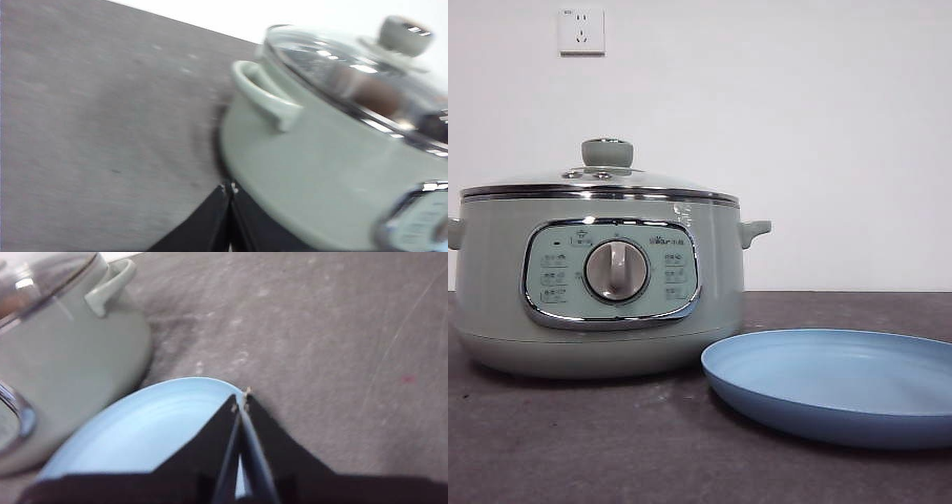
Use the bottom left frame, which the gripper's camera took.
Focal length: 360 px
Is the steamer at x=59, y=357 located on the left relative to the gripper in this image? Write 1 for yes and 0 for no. 1
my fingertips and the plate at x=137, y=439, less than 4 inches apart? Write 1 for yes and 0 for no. 0
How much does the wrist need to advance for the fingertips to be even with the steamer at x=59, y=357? ~16.8 centimeters
